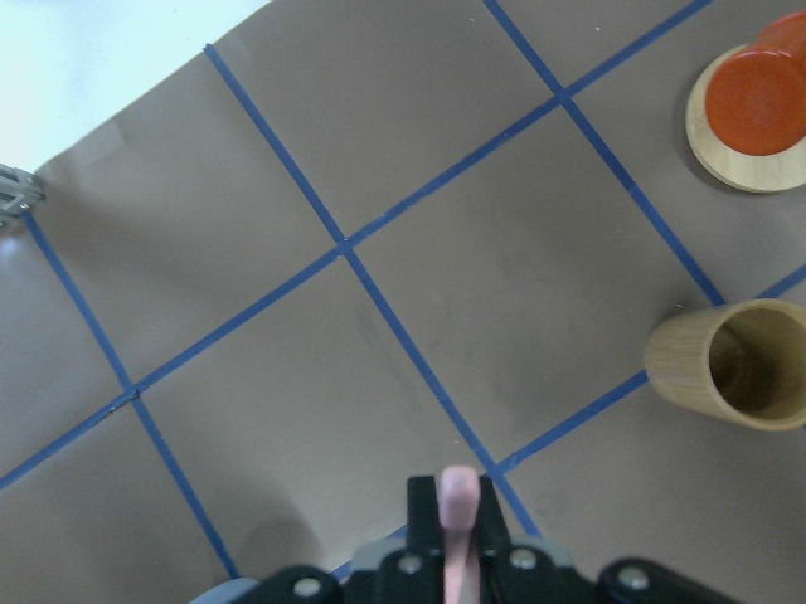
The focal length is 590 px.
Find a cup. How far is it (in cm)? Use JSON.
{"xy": [728, 364], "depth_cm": 47.0}
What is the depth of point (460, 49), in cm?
53.1
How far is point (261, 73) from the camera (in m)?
0.554
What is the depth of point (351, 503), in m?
0.510
